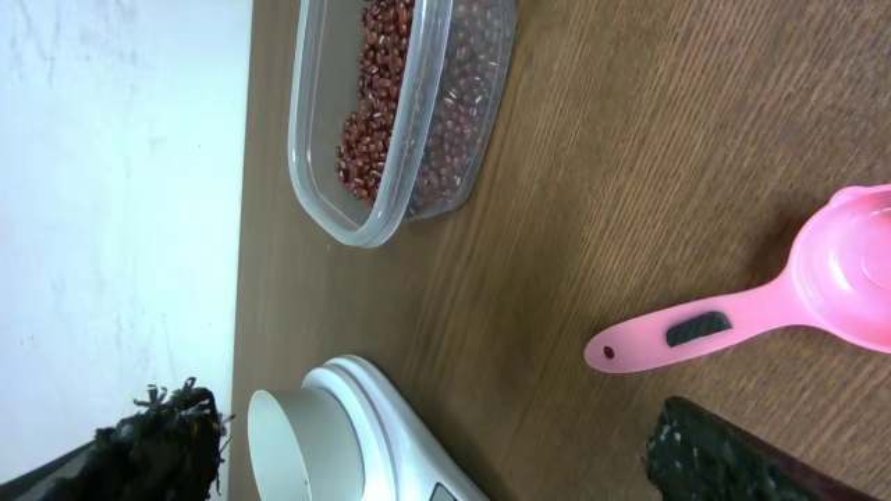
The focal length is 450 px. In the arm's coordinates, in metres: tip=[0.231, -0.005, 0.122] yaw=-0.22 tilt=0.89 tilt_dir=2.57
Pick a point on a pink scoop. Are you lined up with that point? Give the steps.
Pink scoop: pixel (827, 294)
Spot straight below the gripper: (680, 310)
Gap right in the image: about 0.043 m
Gap up in the image: about 0.015 m
Image right, in the arm's axes = (cos(yaw), sin(yaw)) = (cos(-0.22), sin(-0.22)) = (0.976, -0.218)
Image up, in the arm's axes = (-sin(yaw), cos(yaw)) = (0.218, 0.976)
Move = gap right * image right + gap up * image up = 0.043 * (0.976, -0.218) + 0.015 * (0.218, 0.976) = (0.045, 0.005) m
Target = tip + move = (0.231, -0.005) + (0.045, 0.005) = (0.276, 0.000) m
Distance to move = sqrt(0.045^2 + 0.005^2) = 0.045 m
Lined up (within 0.02 m)? 0.045 >= 0.02, so no
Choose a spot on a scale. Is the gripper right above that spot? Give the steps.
Scale: pixel (344, 446)
Spot straight below the gripper: (680, 310)
Gap right in the image: about -0.197 m
Gap up in the image: about -0.135 m
Image right, in the arm's axes = (cos(yaw), sin(yaw)) = (cos(-0.22), sin(-0.22)) = (0.976, -0.218)
Image up, in the arm's axes = (-sin(yaw), cos(yaw)) = (0.218, 0.976)
Move = gap right * image right + gap up * image up = -0.197 * (0.976, -0.218) + (-0.135) * (0.218, 0.976) = (-0.222, -0.089) m
Target = tip + move = (0.231, -0.005) + (-0.222, -0.089) = (0.009, -0.094) m
Distance to move = sqrt((-0.222)^2 + (-0.089)^2) = 0.239 m
Lined up (within 0.02 m)? 0.239 >= 0.02, so no
